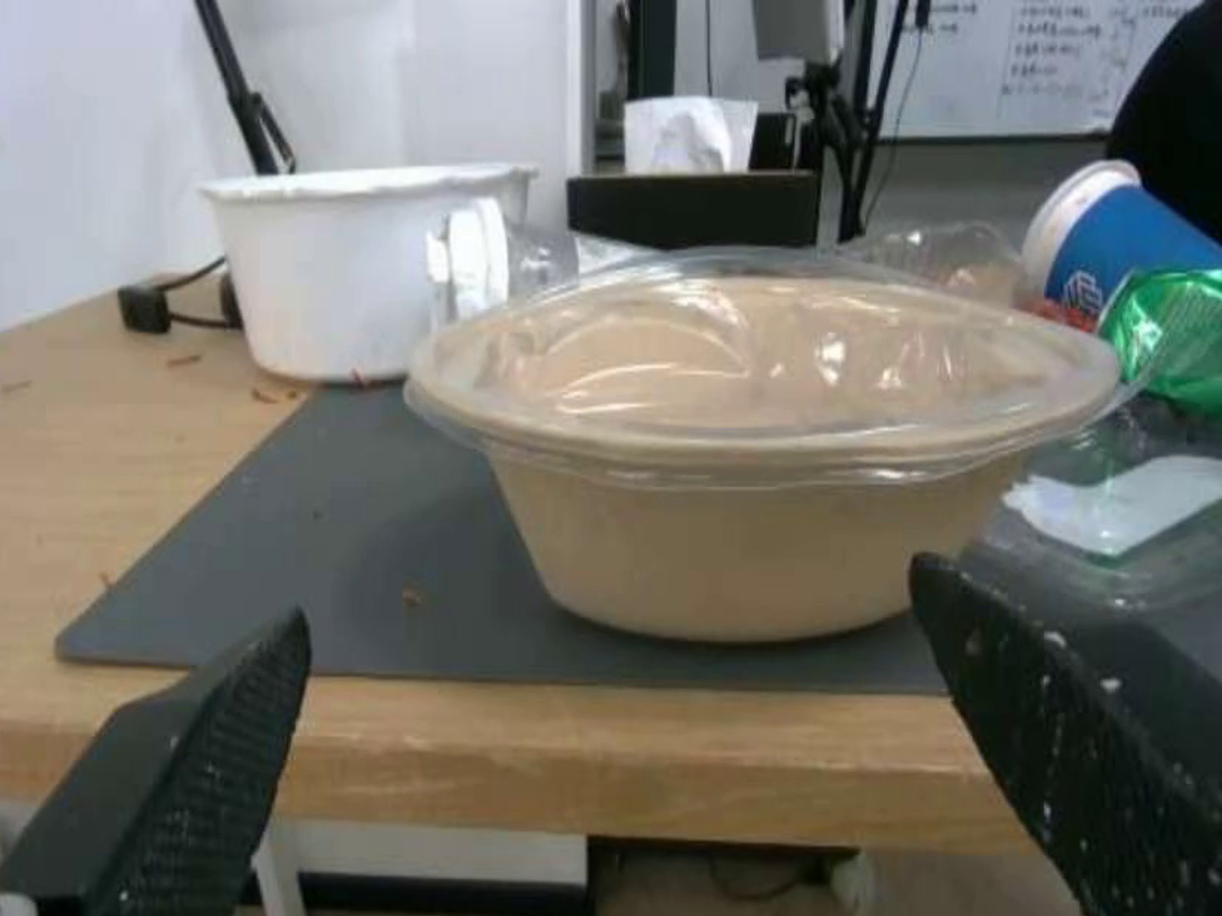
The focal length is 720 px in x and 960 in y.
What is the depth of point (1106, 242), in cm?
43.3
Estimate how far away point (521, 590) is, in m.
0.258
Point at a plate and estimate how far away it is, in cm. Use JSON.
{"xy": [753, 447], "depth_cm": 16.4}
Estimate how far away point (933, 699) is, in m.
0.203
